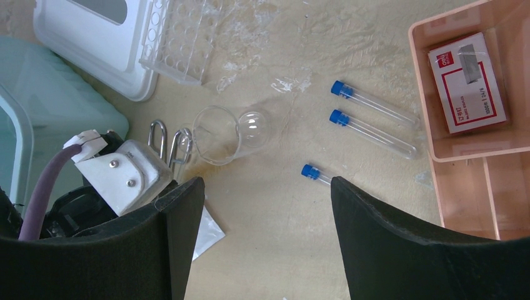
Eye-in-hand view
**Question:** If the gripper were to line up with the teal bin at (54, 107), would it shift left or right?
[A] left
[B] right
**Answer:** A

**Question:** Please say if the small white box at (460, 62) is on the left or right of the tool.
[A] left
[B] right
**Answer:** B

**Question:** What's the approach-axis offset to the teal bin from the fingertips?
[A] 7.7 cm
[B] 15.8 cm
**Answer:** B

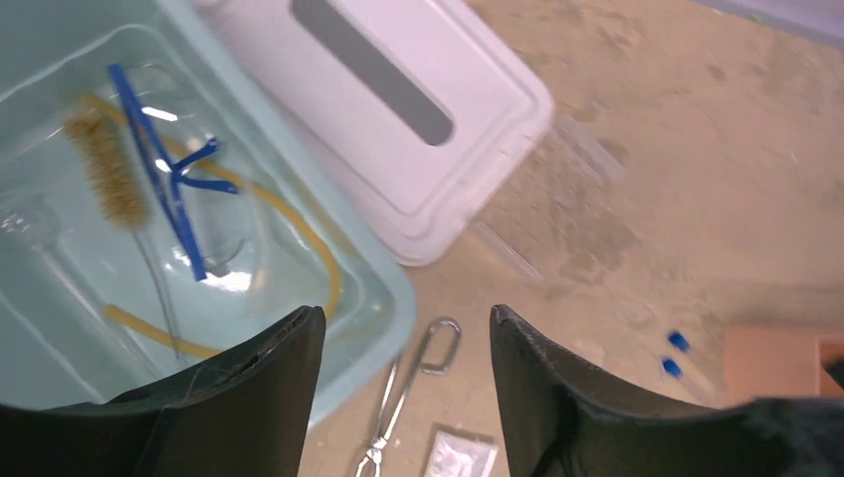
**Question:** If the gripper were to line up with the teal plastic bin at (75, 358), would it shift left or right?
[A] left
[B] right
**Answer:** A

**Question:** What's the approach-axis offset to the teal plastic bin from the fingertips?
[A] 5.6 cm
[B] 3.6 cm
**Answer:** A

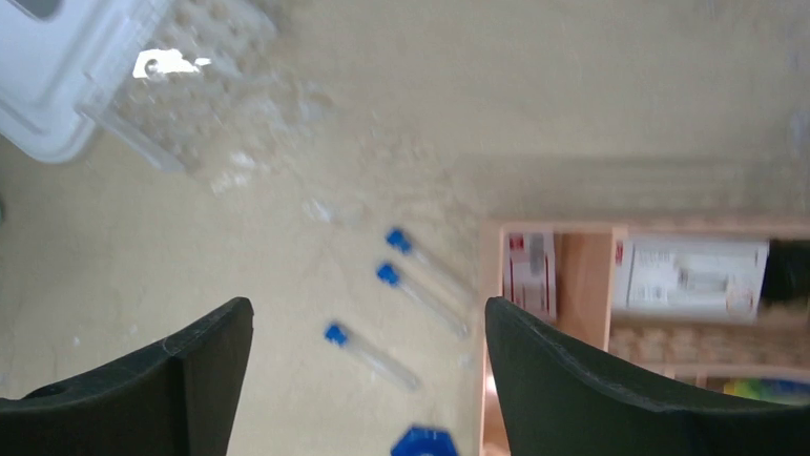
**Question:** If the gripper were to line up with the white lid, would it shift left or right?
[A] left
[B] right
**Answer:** A

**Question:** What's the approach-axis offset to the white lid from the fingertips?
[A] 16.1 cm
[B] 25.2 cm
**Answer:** B

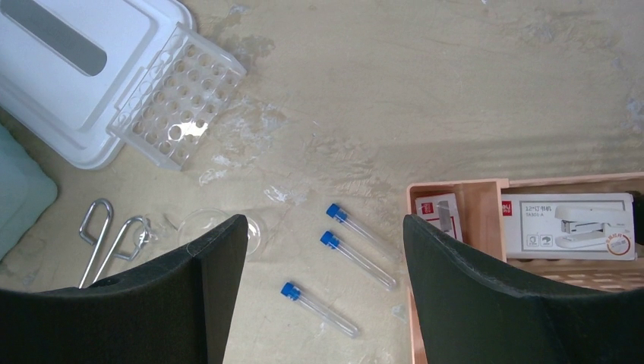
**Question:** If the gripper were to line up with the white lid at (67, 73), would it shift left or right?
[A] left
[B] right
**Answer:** A

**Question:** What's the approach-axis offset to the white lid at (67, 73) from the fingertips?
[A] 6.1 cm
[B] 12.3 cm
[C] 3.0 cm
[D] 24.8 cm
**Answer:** D

